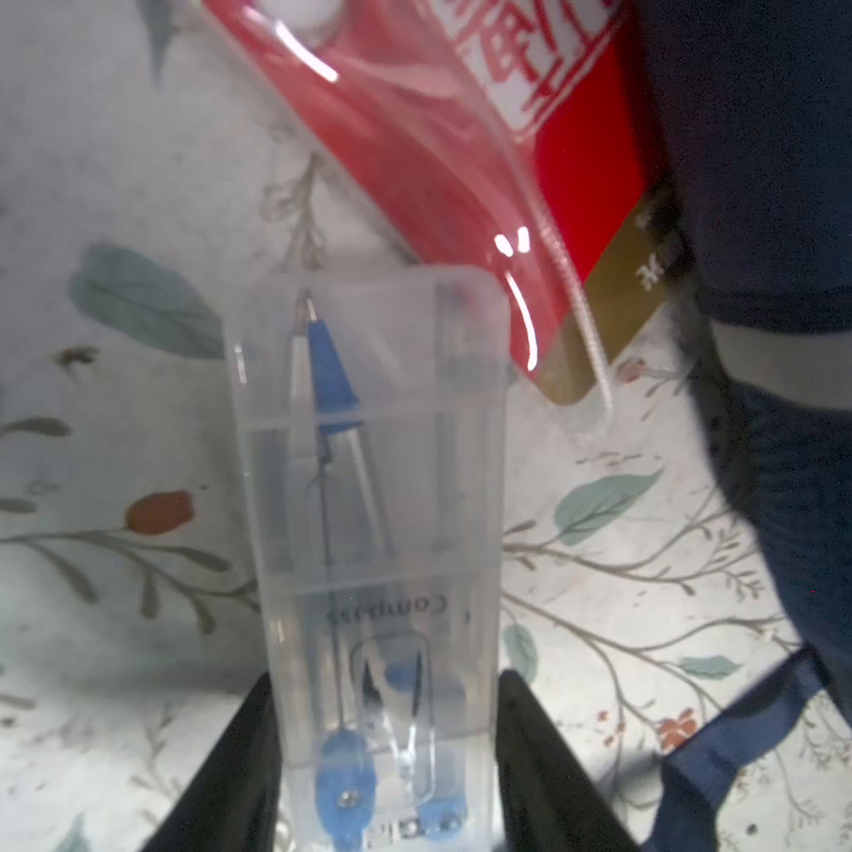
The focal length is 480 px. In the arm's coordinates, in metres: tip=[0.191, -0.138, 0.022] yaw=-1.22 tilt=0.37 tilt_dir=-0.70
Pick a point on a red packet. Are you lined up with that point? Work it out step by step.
Red packet: at (481, 146)
Going straight down, the gripper lands at: (382, 703)
Offset right in the picture ≈ 0.018 m
Offset up in the picture ≈ 0.093 m
Picture right, in the arm's axes = (cos(yaw), sin(yaw)) = (cos(-1.22), sin(-1.22)) = (0.344, -0.939)
Picture up, in the arm's axes = (-sin(yaw), cos(yaw)) = (0.939, 0.344)
Move = offset right × picture right + offset up × picture up = 0.018 × (0.344, -0.939) + 0.093 × (0.939, 0.344) = (0.094, 0.015) m
Goal = tip + move = (0.191, -0.138) + (0.094, 0.015) = (0.285, -0.123) m
Distance to move = √(0.094² + 0.015²) = 0.095 m
Lined up (within 0.02 m)? 0.095 ≥ 0.02, so no
